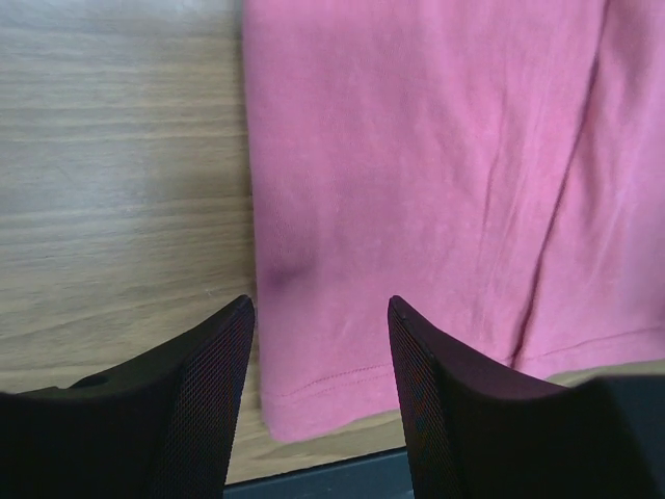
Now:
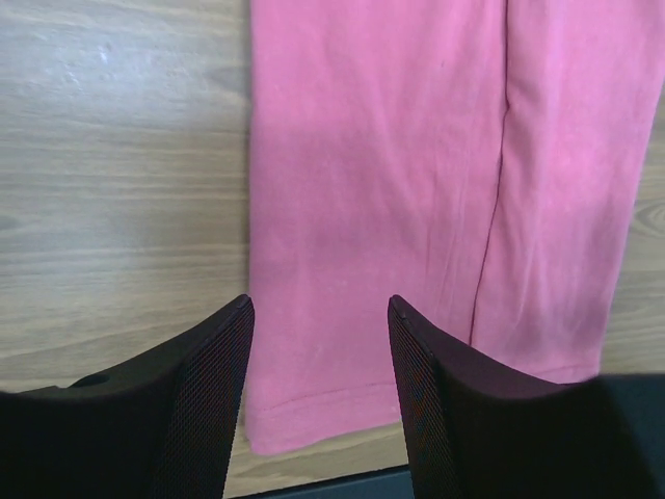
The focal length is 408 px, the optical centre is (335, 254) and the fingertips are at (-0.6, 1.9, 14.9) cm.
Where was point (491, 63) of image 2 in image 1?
out of view
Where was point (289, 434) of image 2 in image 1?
[313, 418]
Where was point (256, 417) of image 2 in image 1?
[274, 404]
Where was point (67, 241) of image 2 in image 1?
out of view
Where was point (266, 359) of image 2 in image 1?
[283, 340]
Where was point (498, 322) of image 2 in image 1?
[567, 283]
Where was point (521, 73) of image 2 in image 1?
out of view
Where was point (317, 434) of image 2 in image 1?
[347, 416]
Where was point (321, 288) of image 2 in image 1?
[349, 251]
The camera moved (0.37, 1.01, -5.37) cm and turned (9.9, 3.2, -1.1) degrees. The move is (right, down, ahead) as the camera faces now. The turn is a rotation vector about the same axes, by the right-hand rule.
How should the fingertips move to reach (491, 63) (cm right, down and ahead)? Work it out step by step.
In image 1: out of view, so can't triangulate
Depth by eye: about 22.0 cm
Right of the camera = (x - centre x) * depth / focal length = (491 - 335) * 22.0 / 408 = 8.4 cm
Down from the camera = (y - centre y) * depth / focal length = (63 - 254) * 22.0 / 408 = -10.3 cm
Offset = (right, down, depth) - fingertips = (8.4, -10.3, 22.0) - (-0.6, 1.9, 14.9) = (9.0, -12.2, 7.1) cm
Between the fingers? no
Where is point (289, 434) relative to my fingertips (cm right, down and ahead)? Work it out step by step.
In image 1: (313, 418)
Lens distortion: small
Without the rotation = (313, 418) rotated by (-9.9, -3.2, 1.1) degrees = (283, 507)
Parallax in y = 507 - 434 = 73 px
Pixels from centre = 507 - 254 = 253 px
Depth = (focal length * move down - pixels from centre * move ahead) / parallax = (408 * 1.01 - 253 * (-5.37)) / 73 = (412.08 - (-1358.61)) / 73 = 1770.69 / 73 = 24.3 cm
Right of the camera = (x - centre x) * depth / focal length = (289 - 335) * 24.3 / 408 = -2.7 cm
Down from the camera = (y - centre y) * depth / focal length = (434 - 254) * 24.3 / 408 = 10.7 cm
Offset = (right, down, depth) - fingertips = (-2.7, 10.7, 24.3) - (-0.6, 1.9, 14.9) = (-2.1, 8.8, 9.4) cm
Between the fingers? no
